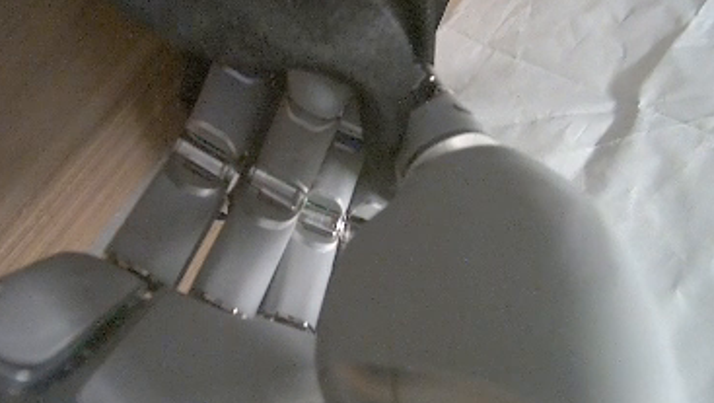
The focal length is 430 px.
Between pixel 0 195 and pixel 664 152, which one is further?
pixel 664 152

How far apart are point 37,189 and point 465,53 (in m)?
0.509

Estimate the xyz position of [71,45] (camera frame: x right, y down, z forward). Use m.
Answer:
(-0.138, -0.069, 0.197)

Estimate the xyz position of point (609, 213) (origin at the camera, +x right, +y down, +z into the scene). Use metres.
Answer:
(0.252, 0.012, 0.470)

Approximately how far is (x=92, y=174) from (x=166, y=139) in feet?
0.174

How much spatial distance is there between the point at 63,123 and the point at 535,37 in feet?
1.744

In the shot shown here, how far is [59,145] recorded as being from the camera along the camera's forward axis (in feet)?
0.720

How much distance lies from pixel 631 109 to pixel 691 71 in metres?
0.063

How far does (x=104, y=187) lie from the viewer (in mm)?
262

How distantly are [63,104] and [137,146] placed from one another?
0.061m

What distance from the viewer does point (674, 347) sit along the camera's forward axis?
42.5 cm

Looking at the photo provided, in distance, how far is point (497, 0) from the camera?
603mm

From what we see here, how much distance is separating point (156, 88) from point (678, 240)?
473mm

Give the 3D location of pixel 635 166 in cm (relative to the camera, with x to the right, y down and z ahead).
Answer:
(27.8, -3.1, 47.5)

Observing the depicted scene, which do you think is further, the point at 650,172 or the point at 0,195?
the point at 650,172

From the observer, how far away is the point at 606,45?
1.750ft

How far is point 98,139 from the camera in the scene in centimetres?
23.9

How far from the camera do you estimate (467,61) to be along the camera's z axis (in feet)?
1.903

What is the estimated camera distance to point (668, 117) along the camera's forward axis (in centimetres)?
48.0

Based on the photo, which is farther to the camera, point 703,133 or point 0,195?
point 703,133

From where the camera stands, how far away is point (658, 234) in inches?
17.75
